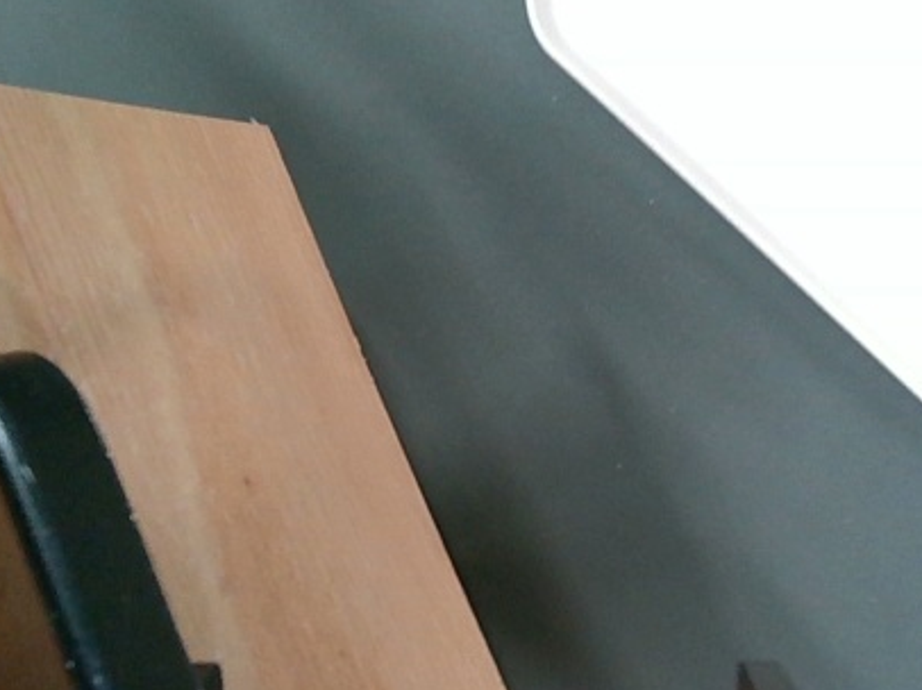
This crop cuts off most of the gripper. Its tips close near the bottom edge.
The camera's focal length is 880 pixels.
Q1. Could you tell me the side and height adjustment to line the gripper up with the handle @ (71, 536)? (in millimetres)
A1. Left 45 millimeters, then up 40 millimeters

